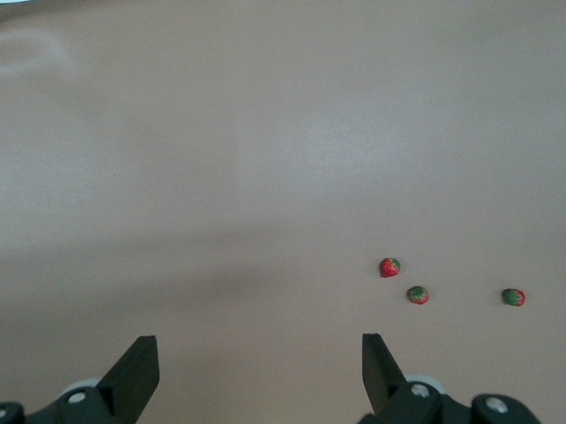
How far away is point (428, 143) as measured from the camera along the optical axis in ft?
2.04

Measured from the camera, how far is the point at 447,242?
635mm

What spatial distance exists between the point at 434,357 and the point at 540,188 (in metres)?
0.37

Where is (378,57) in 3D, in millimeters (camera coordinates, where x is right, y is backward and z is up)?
(169, -611, 273)

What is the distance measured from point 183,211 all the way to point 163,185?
2.35 inches

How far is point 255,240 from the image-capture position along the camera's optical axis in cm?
64.3

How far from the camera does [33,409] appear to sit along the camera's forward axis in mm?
687

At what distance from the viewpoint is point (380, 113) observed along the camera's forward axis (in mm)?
618

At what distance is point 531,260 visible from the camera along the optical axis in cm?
63.5

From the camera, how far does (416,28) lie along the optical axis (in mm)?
606

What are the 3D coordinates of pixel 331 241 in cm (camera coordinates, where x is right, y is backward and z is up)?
(9.0, -63.9, -5.4)

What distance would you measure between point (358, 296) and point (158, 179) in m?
0.43

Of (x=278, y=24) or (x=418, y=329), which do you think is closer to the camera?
(x=278, y=24)

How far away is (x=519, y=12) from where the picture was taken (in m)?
0.60

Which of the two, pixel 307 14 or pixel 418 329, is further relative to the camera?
pixel 418 329

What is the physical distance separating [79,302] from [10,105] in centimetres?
38.5

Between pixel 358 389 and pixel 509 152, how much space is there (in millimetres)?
523

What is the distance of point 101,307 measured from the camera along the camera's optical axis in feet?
2.18

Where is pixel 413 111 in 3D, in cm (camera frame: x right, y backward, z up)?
(23.3, -61.6, 17.8)

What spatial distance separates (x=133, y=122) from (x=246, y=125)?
20.6 centimetres
